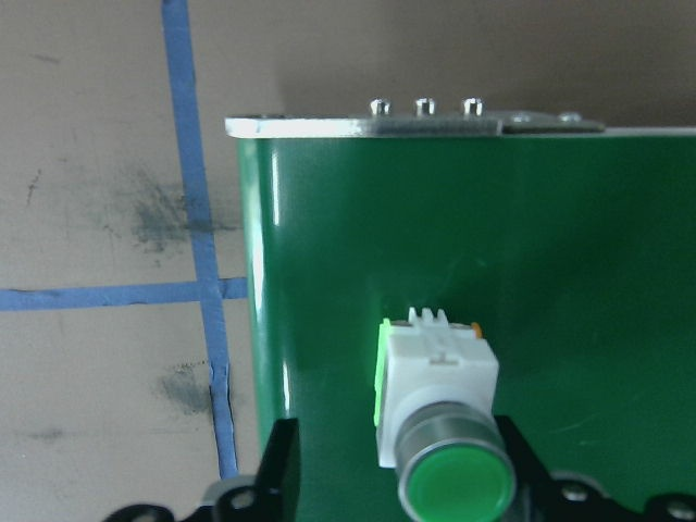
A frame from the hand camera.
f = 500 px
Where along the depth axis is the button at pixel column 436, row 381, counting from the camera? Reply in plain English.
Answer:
The camera is separated from the button at pixel column 436, row 381 by 5.7in.
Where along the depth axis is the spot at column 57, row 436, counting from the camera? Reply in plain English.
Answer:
The camera is separated from the spot at column 57, row 436 by 10.2in.
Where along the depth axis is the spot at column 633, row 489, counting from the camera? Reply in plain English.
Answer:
The camera is separated from the spot at column 633, row 489 by 7.8in.
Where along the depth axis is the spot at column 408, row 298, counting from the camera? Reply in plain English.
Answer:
The camera is separated from the spot at column 408, row 298 by 6.6in.
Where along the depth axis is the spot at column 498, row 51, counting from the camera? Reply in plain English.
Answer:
The camera is separated from the spot at column 498, row 51 by 8.3in.
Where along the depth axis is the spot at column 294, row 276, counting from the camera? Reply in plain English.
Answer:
The camera is separated from the spot at column 294, row 276 by 6.4in.
